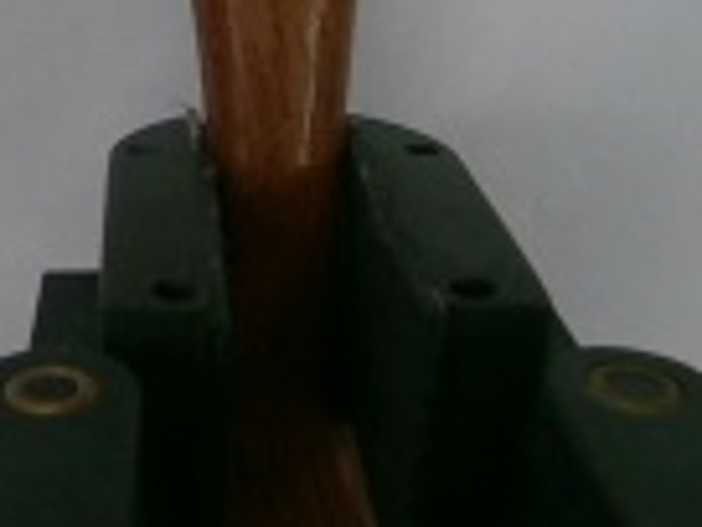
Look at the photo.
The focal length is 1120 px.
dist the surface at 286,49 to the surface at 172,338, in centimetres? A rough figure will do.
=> 3 cm
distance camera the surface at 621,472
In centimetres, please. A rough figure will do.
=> 7 cm
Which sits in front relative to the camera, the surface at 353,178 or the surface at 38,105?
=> The surface at 353,178
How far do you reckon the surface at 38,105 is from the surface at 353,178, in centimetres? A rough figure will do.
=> 5 cm
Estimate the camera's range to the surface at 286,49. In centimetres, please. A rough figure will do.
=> 9 cm
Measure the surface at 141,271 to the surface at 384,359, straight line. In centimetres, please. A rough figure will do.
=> 2 cm
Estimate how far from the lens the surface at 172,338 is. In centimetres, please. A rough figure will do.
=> 8 cm
